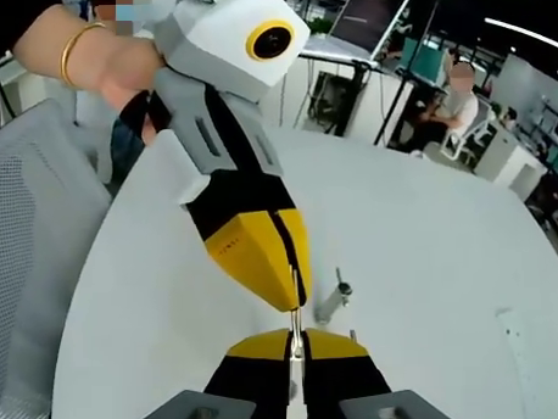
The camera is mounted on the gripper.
The scene depth at the point at (306,244) is 13.3 centimetres.
The point at (152,290) lies at roughly 22.9 centimetres from the camera.
Measured from the camera, the point at (418,34) is 126.2 centimetres away.
Measured in 3D, the distance from the point at (255,91) to the point at (221,160) is 7.2 centimetres.
From the look of it, the point at (331,279) is 28.4 centimetres from the camera.
